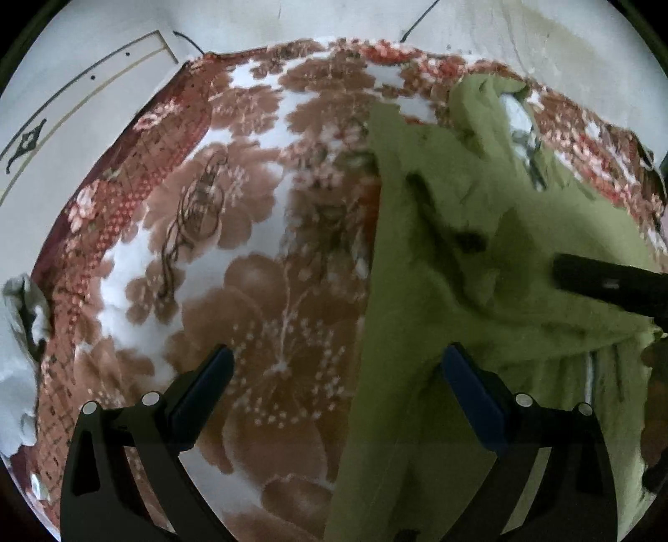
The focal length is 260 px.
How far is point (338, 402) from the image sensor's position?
7.04 inches

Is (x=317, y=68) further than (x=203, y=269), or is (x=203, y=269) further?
(x=317, y=68)

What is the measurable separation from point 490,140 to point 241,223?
0.373m

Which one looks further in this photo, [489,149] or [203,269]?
[489,149]

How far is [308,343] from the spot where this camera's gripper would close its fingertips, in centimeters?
7.6

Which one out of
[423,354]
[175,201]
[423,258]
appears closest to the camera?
[423,354]

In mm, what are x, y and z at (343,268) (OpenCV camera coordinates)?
(4, -6, 230)

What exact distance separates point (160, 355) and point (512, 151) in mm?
534

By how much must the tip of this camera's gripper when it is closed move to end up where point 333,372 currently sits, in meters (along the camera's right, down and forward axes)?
(-0.004, 0.041, 0.059)

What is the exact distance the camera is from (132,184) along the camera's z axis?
29.7 centimetres

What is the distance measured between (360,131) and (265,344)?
314 mm

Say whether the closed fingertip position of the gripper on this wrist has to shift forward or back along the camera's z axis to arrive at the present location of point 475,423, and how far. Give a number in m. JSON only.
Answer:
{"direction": "back", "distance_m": 0.060}

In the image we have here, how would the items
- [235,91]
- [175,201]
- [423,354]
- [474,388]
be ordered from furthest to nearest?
[235,91], [175,201], [423,354], [474,388]

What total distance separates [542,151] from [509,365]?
0.396 metres

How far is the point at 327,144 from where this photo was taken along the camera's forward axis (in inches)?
12.56

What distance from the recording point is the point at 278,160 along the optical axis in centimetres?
30.6

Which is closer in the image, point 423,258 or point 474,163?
point 423,258

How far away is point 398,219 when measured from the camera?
0.222 m

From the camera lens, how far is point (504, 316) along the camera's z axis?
0.189m

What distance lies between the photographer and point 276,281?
0.743 ft

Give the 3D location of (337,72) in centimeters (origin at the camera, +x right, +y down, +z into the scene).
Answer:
(-0.3, -45.3, 44.2)

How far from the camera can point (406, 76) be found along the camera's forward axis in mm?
442

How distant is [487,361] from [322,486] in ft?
0.533

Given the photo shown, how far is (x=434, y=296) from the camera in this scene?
0.195m

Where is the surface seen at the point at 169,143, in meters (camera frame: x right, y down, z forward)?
(-0.307, -0.239, 0.344)

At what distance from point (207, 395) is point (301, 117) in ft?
1.368

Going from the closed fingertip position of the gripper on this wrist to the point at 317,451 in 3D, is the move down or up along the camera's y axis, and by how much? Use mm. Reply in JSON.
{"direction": "down", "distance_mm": 97}
